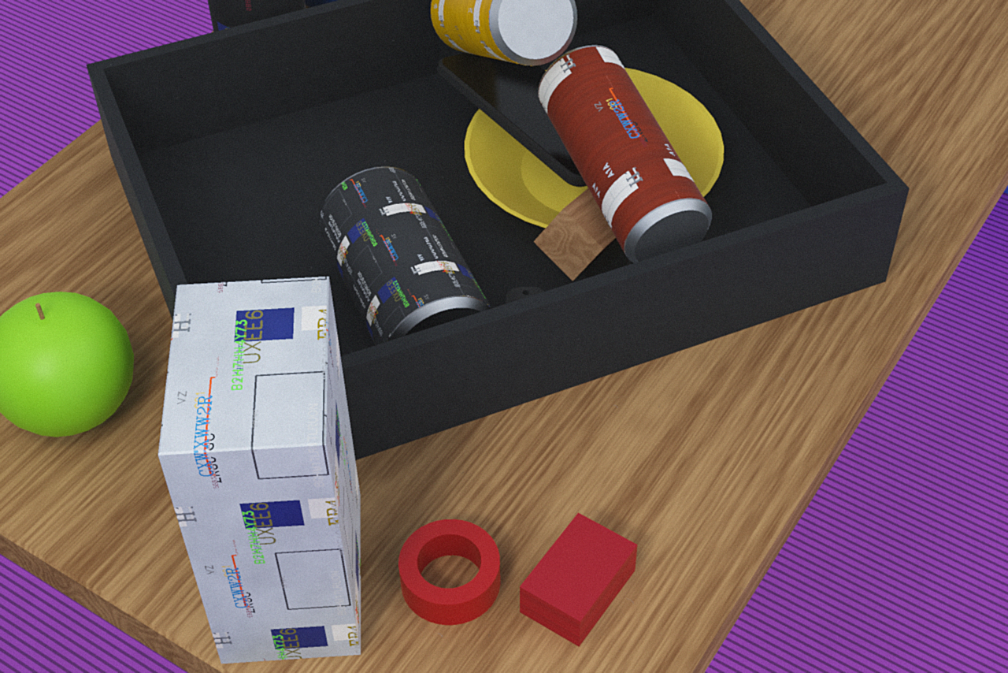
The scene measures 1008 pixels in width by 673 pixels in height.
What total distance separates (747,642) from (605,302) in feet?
3.530

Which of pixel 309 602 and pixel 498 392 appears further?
pixel 498 392

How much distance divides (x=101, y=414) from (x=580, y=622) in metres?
0.281

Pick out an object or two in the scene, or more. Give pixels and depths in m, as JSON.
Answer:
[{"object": "box", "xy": [264, 467], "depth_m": 0.611}]

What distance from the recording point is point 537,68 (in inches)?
38.40

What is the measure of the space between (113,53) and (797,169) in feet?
6.155

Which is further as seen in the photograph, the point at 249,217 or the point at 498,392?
the point at 249,217

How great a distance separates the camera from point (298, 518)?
639 mm

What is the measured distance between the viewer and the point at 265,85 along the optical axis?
97.5 centimetres

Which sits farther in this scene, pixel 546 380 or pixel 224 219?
pixel 224 219

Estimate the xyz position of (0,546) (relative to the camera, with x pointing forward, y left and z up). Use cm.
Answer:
(79.4, 26.8, -11.2)

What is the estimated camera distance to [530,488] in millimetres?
792

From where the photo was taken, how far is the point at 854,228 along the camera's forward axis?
84.1 centimetres

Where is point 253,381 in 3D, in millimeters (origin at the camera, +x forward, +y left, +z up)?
(625, 105, -19)

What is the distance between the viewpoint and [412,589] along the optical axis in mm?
729

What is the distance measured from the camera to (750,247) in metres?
0.815

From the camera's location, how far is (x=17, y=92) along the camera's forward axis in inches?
98.12

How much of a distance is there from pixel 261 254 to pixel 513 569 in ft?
0.894
